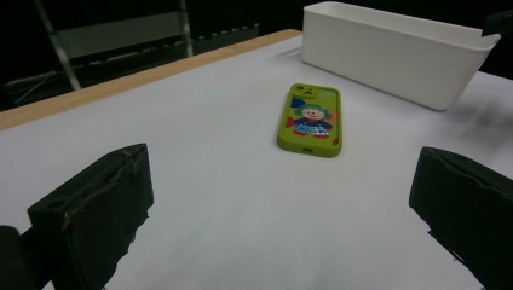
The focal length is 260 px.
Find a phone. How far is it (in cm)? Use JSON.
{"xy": [310, 126], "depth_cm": 32.8}
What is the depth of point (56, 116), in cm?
35.1
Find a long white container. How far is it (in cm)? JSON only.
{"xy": [414, 57], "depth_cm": 36.2}
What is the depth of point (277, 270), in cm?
20.2
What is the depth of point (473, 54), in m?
0.318
